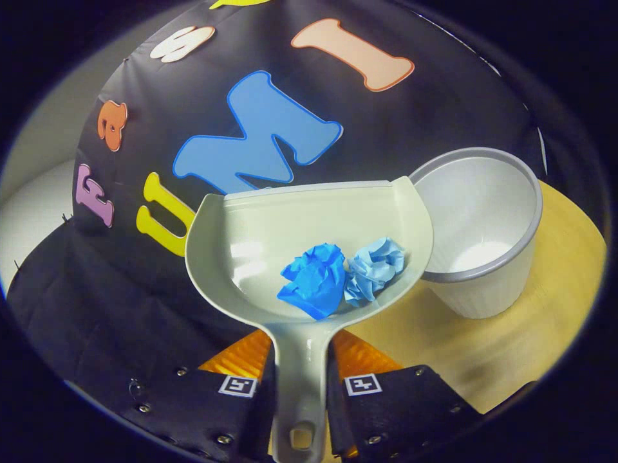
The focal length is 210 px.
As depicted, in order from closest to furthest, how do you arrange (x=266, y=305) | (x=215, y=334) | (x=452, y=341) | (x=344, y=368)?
(x=344, y=368), (x=266, y=305), (x=452, y=341), (x=215, y=334)

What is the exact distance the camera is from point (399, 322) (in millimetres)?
417

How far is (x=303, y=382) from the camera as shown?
84 millimetres

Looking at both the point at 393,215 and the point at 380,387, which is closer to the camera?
the point at 380,387

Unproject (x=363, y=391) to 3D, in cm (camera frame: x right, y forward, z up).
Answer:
(2.2, 5.5, -6.7)

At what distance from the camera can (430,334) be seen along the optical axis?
1.115 feet

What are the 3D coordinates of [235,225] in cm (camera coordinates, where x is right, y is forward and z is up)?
(-6.5, 18.3, 0.7)

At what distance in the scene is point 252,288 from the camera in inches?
6.17

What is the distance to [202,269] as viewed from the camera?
145 millimetres

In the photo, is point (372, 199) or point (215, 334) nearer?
point (372, 199)

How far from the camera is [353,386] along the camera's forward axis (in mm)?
60

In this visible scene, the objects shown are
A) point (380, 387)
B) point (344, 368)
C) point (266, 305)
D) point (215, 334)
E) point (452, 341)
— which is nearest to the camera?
point (380, 387)

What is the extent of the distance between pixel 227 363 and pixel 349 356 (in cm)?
6.2

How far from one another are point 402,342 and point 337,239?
0.373 m

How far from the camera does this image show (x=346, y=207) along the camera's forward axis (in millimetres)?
180

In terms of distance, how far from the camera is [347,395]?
2.16 inches

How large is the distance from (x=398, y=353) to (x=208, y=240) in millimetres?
438

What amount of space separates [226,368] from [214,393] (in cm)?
2.6

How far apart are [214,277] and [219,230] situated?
52 millimetres

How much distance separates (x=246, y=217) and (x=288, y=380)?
15.2 centimetres

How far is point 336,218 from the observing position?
177mm

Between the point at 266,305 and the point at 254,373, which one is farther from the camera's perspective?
the point at 266,305

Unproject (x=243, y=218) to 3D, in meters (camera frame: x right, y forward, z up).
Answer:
(-0.058, 0.185, 0.014)
